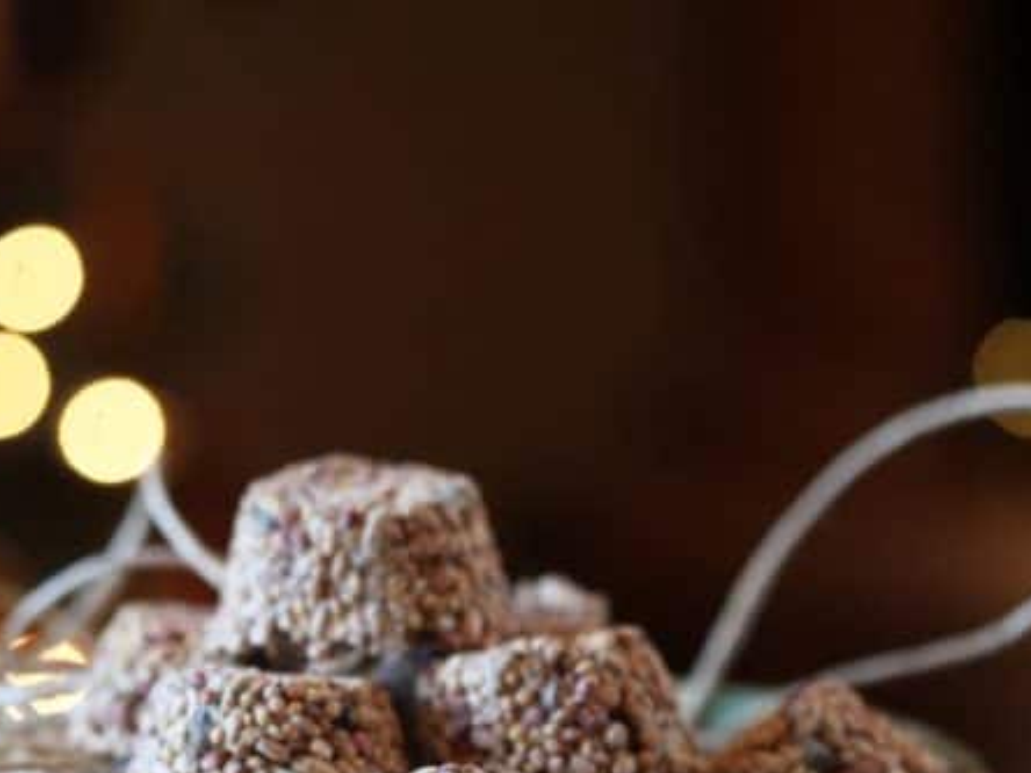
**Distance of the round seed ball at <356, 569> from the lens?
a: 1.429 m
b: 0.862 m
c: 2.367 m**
b

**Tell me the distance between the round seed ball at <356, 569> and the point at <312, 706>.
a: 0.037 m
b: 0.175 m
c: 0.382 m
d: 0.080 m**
a

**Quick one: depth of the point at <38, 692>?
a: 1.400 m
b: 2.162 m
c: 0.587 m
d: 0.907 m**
d

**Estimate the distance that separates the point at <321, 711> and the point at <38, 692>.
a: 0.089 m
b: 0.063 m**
a

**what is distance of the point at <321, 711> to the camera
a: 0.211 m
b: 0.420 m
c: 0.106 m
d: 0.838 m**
d

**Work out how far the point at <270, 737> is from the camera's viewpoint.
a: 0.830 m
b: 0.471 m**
a

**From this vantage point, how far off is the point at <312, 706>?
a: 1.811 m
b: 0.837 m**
b

